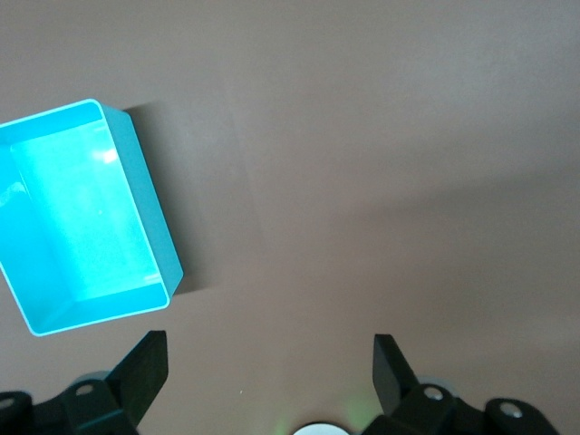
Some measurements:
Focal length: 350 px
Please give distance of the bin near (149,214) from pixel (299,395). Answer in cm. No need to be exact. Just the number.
45

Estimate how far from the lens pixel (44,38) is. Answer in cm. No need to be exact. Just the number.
56

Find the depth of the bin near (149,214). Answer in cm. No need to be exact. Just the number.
56

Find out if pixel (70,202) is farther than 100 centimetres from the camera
no

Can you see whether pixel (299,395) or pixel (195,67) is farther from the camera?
pixel (299,395)

